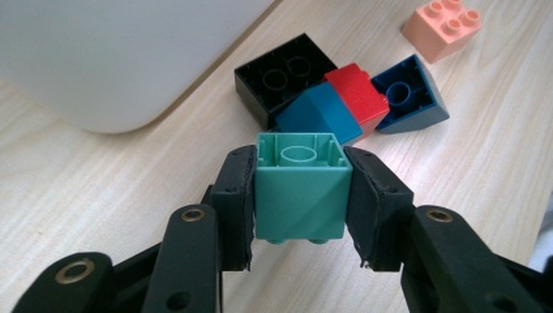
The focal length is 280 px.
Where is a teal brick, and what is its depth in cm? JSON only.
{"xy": [300, 189], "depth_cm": 8.3}
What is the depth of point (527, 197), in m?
0.159
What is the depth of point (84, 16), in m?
0.087
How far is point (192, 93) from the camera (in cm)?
16.8
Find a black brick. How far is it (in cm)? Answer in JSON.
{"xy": [287, 74], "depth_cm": 15.3}
